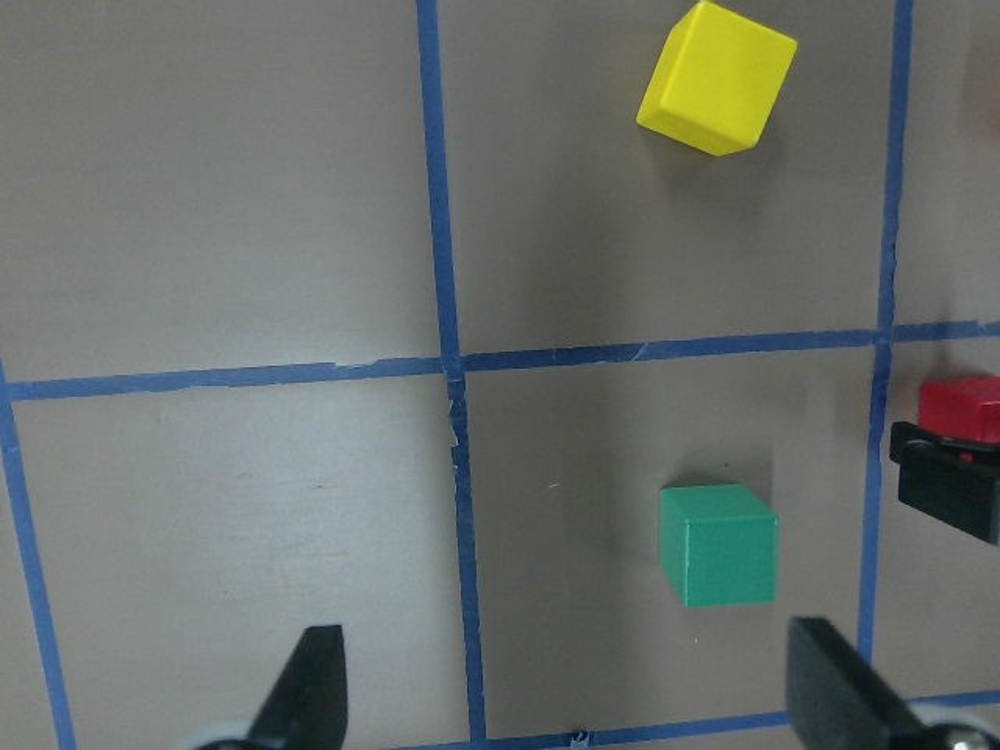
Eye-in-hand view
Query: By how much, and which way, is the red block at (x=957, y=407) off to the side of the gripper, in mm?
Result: Right: 226 millimeters.
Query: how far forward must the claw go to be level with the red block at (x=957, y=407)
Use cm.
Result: 22.9 centimeters.
